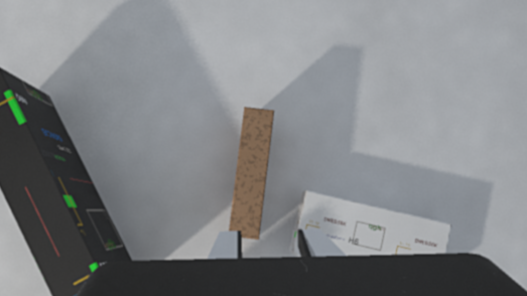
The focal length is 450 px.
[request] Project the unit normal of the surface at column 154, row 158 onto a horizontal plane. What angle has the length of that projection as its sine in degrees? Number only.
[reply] 0
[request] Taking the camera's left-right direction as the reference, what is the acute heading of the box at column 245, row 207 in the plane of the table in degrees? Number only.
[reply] 83
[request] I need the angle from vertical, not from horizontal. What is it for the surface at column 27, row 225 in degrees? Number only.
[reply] 90
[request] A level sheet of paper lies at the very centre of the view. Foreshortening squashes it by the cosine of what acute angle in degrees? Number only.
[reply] 8
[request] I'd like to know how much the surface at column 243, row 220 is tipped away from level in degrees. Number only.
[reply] 0
